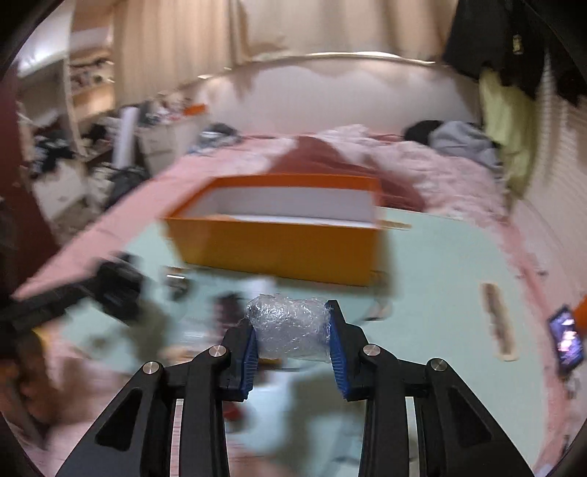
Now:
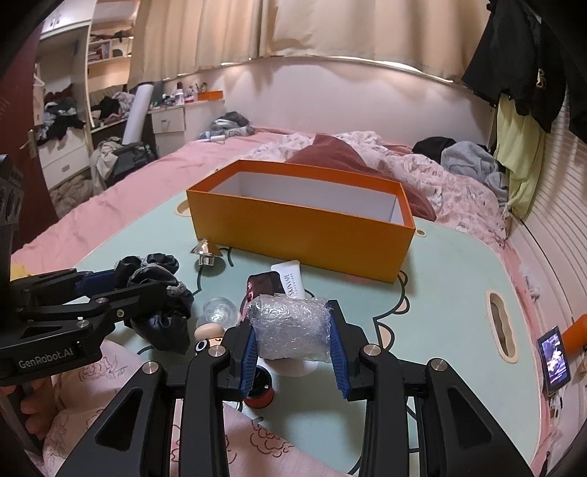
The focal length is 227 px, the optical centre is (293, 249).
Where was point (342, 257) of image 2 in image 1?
[315, 266]
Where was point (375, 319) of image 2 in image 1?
hidden
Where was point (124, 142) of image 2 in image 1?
[116, 166]
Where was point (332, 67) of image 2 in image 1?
[310, 65]
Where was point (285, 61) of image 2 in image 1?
[264, 66]
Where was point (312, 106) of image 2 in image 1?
[295, 107]
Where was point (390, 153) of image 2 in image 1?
[378, 144]
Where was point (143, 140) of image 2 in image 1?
[135, 162]
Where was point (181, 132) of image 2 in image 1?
[169, 150]
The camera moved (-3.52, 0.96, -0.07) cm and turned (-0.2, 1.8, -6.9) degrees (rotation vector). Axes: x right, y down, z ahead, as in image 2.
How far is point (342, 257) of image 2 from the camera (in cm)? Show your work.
Match in image 1: (315, 266)
Lens distortion: small
Without the rotation = (315, 266) rotated by (0.2, -1.8, 6.9) degrees = (306, 267)
Parallax in x = 306 − 342 = -36 px
Pixels from centre = 306 − 293 = 13 px
Depth = (focal length × move right − pixels from centre × move ahead) / parallax = (227 × (-3.52) − 13 × (-0.07)) / (-36) = (-799.04 − (-0.91)) / (-36) = -798.13 / (-36) = 22.2 cm
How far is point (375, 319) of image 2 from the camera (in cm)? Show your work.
Match in image 1: hidden, so can't triangulate
Estimated depth ≈ 18.3 cm
